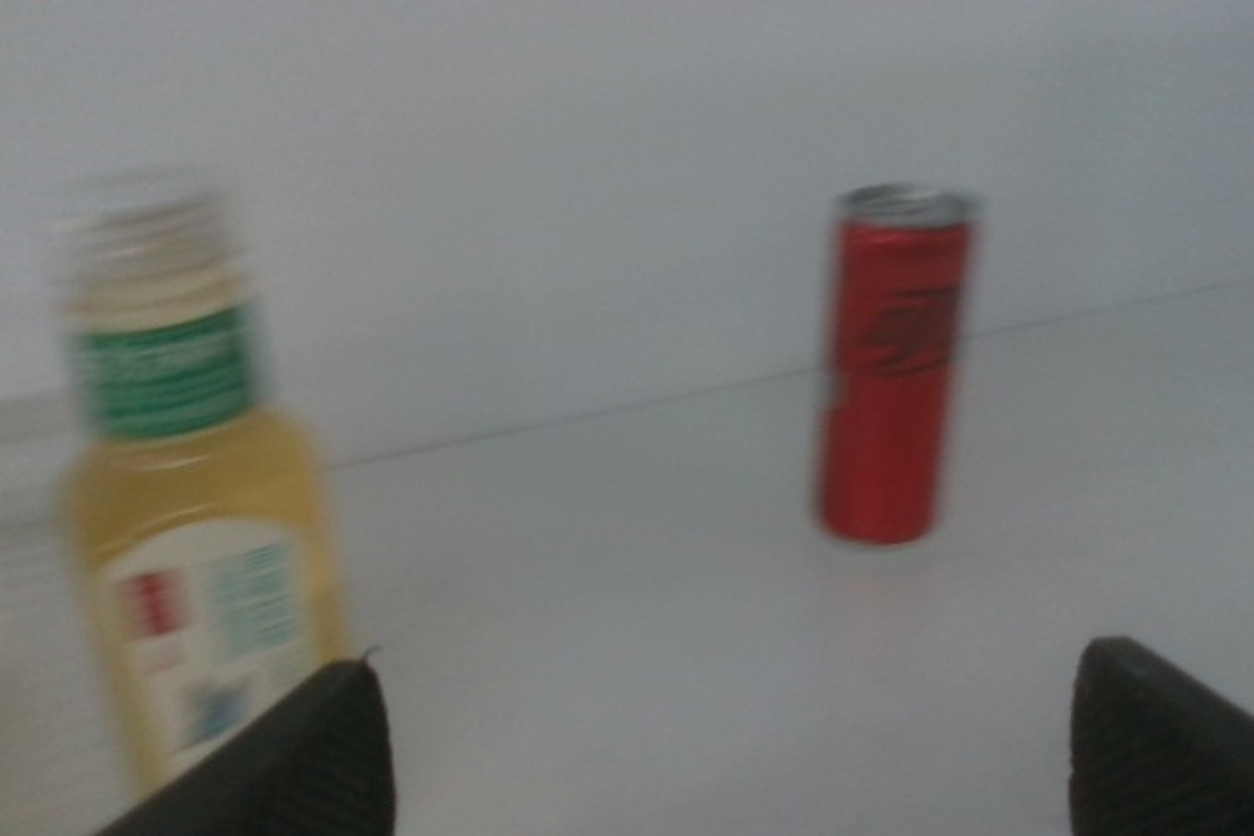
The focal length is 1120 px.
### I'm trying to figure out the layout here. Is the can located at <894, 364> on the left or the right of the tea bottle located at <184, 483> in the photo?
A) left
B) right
B) right

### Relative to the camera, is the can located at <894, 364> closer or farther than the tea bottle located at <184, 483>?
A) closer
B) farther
B) farther

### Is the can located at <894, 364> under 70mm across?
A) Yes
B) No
A) Yes

